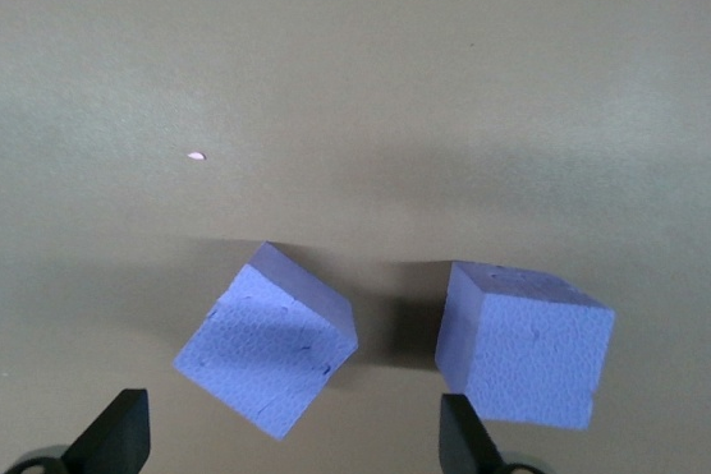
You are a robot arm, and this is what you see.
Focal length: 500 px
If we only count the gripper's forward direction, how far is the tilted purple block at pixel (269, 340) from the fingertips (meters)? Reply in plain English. The forward distance from the fingertips along the approach axis to the tilted purple block at pixel (269, 340) is 0.055m.
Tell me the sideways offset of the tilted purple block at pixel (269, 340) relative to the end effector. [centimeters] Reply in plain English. Measured sideways from the fingers, the position of the tilted purple block at pixel (269, 340) is 1.5cm to the left.
